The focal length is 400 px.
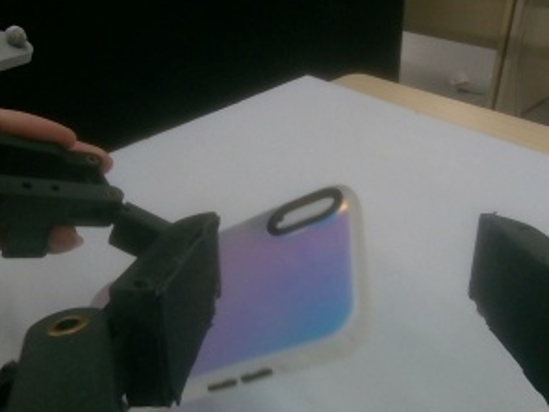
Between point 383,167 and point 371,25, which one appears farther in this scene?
point 371,25

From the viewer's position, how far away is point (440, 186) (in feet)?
1.102

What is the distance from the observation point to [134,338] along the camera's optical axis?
6.9 centimetres

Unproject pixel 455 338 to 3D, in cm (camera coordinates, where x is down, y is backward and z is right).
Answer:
(7.5, -21.9, 10.3)

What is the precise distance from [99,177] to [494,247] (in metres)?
0.177

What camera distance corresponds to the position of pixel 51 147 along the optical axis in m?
0.189

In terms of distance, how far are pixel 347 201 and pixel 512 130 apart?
38.4 cm

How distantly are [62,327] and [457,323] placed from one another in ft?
0.715

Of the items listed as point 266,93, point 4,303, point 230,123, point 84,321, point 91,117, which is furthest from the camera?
point 91,117

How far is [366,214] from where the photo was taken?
320 millimetres

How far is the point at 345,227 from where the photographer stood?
131mm

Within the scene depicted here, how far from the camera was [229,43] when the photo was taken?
1272 mm

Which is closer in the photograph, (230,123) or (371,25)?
(230,123)

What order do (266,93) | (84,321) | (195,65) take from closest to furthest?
(84,321)
(266,93)
(195,65)

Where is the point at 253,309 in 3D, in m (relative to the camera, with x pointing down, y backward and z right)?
(0.033, -0.132, -0.007)

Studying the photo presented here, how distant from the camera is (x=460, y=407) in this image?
18.9 cm

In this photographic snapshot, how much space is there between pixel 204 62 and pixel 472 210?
3.573ft

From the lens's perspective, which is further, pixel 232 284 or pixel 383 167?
pixel 383 167

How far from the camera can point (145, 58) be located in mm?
1099

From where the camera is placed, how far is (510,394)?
7.43 inches

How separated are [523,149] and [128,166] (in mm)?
393

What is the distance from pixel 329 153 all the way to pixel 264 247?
0.267 meters

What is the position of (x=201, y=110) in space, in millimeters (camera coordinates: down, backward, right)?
(-299, -1290, -225)
